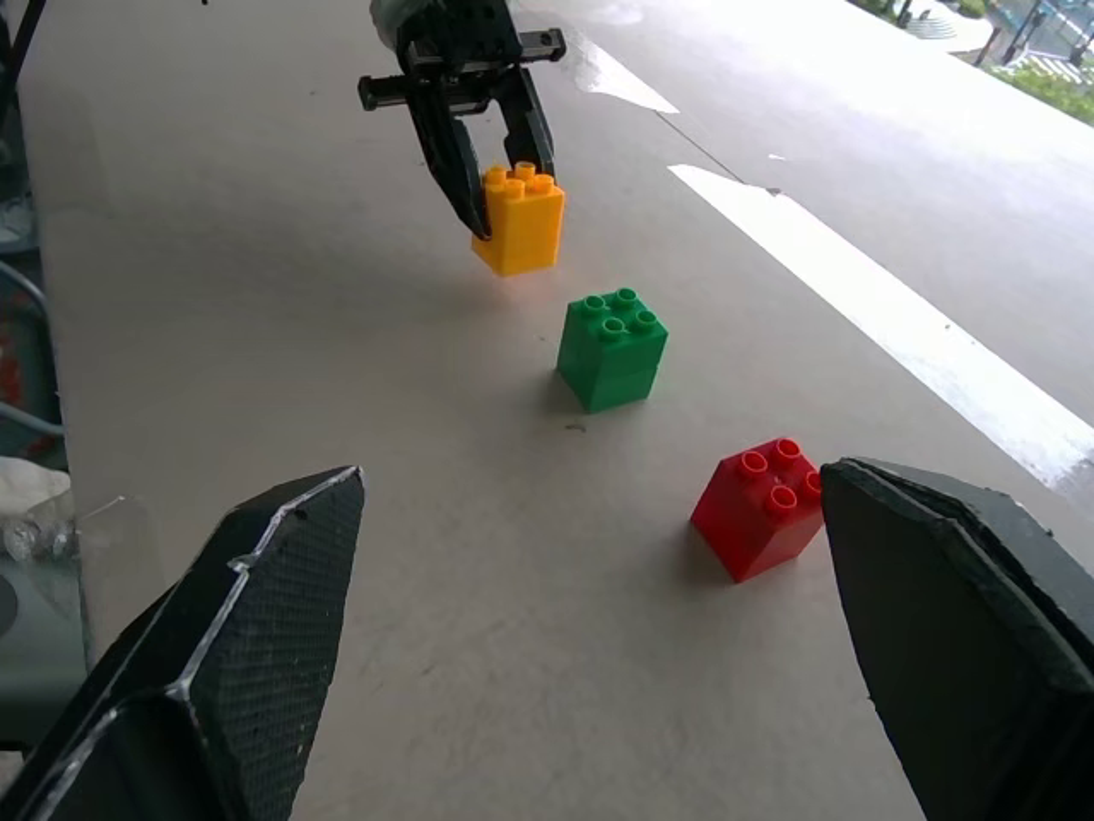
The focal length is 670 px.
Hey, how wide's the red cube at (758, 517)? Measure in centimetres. 4.5cm
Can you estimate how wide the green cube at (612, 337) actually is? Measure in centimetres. 4.8cm
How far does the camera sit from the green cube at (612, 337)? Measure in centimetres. 25.9cm
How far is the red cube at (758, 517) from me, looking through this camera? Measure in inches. 8.5in
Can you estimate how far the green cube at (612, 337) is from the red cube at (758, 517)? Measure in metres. 0.087m
